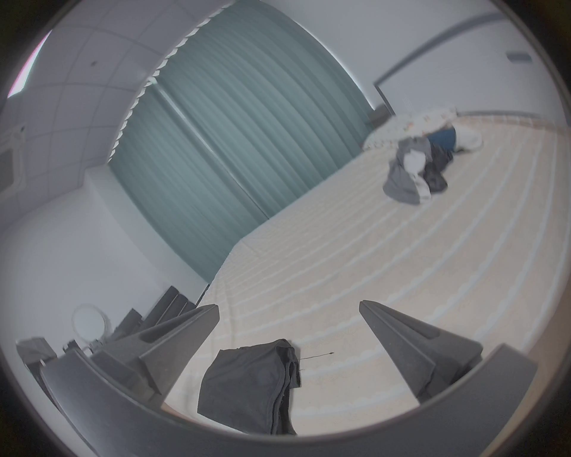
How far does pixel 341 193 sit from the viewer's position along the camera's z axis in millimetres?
821

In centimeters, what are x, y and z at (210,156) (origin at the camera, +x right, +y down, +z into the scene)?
(-86.6, -83.3, 157.5)

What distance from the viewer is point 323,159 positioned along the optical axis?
1.546 meters

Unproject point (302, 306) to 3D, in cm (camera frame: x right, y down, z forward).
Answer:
(4.7, 20.9, 39.2)

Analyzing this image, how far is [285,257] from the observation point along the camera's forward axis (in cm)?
67.9

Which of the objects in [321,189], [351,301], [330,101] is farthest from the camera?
[330,101]

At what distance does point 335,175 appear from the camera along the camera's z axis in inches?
46.91

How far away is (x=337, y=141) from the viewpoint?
1454 mm

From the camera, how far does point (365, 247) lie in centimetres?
41.0

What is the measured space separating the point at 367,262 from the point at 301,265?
0.804 feet

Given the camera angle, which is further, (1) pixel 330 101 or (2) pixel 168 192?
(2) pixel 168 192

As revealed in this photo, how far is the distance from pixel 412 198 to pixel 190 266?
2885 mm

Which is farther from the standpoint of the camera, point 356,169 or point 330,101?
point 330,101

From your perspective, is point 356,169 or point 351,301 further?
point 356,169

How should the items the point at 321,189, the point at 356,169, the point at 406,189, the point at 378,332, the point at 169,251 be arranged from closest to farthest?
the point at 378,332
the point at 406,189
the point at 356,169
the point at 321,189
the point at 169,251

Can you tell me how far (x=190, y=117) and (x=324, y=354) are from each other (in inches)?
87.60

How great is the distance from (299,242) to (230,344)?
0.493 metres

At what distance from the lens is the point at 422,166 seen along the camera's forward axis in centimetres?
34.0

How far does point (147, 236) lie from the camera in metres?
1.907

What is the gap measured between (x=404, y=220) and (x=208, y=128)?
193.7cm

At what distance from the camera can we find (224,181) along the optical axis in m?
1.702

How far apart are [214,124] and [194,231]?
4.692 ft

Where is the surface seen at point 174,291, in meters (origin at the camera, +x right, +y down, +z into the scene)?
(-1.658, 0.933, 1.901)
